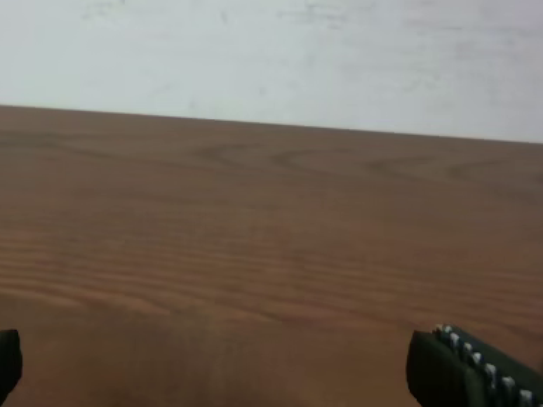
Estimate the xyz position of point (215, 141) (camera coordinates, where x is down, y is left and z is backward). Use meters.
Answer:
(-0.076, 0.070, -0.552)

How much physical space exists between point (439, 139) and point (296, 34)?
23.6 centimetres

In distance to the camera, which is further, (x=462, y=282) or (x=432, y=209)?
(x=432, y=209)

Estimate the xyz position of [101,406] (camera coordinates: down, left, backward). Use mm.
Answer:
(115, 97, -251)

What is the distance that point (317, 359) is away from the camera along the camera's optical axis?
0.30 meters

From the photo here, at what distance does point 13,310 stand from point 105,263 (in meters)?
0.07

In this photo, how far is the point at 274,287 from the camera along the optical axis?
0.35 metres

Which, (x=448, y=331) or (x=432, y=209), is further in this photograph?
(x=432, y=209)

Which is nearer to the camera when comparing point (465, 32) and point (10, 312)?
point (10, 312)

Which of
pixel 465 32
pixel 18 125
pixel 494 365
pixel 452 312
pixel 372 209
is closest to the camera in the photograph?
pixel 494 365

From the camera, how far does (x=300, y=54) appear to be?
0.57m

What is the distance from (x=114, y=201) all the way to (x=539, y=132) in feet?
1.84

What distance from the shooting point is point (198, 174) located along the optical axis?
1.581 feet

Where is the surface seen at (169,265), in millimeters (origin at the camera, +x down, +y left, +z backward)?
(49, 82, -356)

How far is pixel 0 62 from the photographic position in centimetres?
54.7

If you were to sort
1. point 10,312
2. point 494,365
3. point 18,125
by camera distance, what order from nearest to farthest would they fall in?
point 494,365 < point 10,312 < point 18,125

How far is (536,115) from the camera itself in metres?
0.63

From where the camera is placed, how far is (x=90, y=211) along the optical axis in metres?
0.40

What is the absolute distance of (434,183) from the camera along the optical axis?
1.726 ft

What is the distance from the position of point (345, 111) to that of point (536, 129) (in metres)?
0.26

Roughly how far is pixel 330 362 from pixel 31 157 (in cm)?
37.6

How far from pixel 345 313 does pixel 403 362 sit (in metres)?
0.05

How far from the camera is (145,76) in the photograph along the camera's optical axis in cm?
56.9
